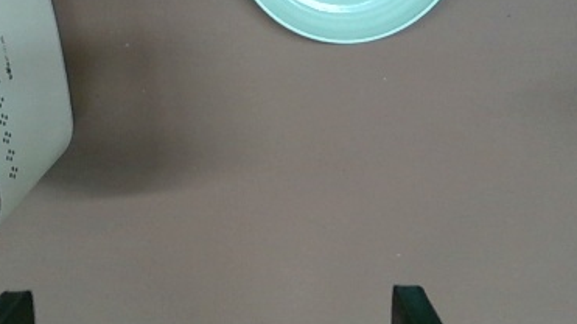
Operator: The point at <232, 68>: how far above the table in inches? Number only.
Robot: 0.0
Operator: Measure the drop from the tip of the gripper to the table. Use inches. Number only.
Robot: 15.4
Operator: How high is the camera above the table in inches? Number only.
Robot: 21.0
